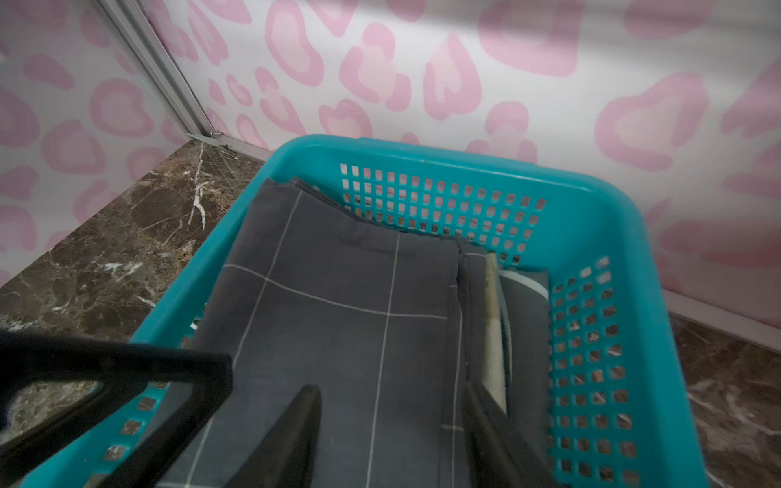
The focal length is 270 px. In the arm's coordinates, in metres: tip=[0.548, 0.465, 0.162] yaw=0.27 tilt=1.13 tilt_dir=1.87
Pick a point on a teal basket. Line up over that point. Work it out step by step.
Teal basket: at (554, 221)
Going straight down, the gripper lands at: (397, 429)
Offset right in the image ≈ 0.121 m
Offset up in the image ≈ 0.123 m
Image right, in the arm's axes = (cos(yaw), sin(yaw)) = (cos(0.27), sin(0.27)) = (0.964, 0.267)
Image up, in the arm's axes = (-sin(yaw), cos(yaw)) = (-0.267, 0.964)
Move = offset right × image right + offset up × image up = 0.121 × (0.964, 0.267) + 0.123 × (-0.267, 0.964) = (0.084, 0.151) m
Target = tip + move = (0.548, 0.465) + (0.084, 0.151) = (0.632, 0.616) m
Distance to move = √(0.084² + 0.151²) = 0.173 m
Lined up already (within 0.02 m)? 0.173 ≥ 0.02, so no
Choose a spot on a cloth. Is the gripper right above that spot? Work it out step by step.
Cloth: at (345, 306)
Going straight down, the gripper lands at: (397, 429)
Offset right in the image ≈ -0.033 m
Offset up in the image ≈ 0.065 m
Image right, in the arm's axes = (cos(yaw), sin(yaw)) = (cos(0.27), sin(0.27)) = (0.964, 0.267)
Image up, in the arm's axes = (-sin(yaw), cos(yaw)) = (-0.267, 0.964)
Move = offset right × image right + offset up × image up = -0.033 × (0.964, 0.267) + 0.065 × (-0.267, 0.964) = (-0.049, 0.054) m
Target = tip + move = (0.548, 0.465) + (-0.049, 0.054) = (0.499, 0.519) m
Distance to move = √((-0.049)² + 0.054²) = 0.073 m
Lined up (within 0.02 m)? 0.073 ≥ 0.02, so no
